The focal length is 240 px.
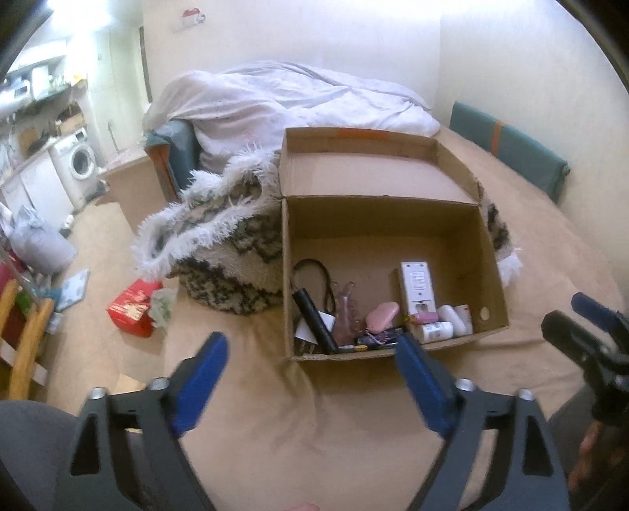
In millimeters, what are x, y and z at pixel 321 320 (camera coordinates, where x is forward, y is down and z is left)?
(284, 64, -11)

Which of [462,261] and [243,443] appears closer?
[243,443]

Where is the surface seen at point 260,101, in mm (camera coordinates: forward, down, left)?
(473, -397, 123)

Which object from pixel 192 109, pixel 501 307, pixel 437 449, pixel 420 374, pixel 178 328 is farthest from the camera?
pixel 192 109

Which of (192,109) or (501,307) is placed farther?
(192,109)

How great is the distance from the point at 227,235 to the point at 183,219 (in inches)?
4.60

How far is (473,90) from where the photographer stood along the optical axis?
39.56 inches

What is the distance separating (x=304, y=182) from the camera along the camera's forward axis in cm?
29.7

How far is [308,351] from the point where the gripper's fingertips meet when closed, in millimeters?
175

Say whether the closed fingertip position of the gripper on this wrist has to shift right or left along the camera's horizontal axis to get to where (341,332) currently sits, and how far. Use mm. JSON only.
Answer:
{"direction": "right", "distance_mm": 39}

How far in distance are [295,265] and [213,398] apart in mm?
214

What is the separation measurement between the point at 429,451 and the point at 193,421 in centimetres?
27.9

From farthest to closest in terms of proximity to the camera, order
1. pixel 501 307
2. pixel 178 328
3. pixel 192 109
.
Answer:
pixel 192 109
pixel 178 328
pixel 501 307

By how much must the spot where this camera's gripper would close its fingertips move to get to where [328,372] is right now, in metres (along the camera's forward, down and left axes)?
(0.149, 0.095, -0.020)

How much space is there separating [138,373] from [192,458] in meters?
0.700

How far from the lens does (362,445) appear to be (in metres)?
0.215

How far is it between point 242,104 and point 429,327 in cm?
59.1

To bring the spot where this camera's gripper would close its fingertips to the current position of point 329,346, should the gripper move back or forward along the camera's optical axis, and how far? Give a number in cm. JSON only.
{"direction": "forward", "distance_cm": 14.0}

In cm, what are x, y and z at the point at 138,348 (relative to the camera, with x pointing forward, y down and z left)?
(72.3, 31.4, 67.2)

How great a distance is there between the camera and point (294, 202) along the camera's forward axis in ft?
0.918

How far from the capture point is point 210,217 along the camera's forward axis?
34.3cm

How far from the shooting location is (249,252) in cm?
31.7

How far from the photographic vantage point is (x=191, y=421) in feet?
0.210

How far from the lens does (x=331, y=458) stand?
0.677 feet

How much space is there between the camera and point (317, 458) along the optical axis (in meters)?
0.206

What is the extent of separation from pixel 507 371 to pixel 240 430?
384mm
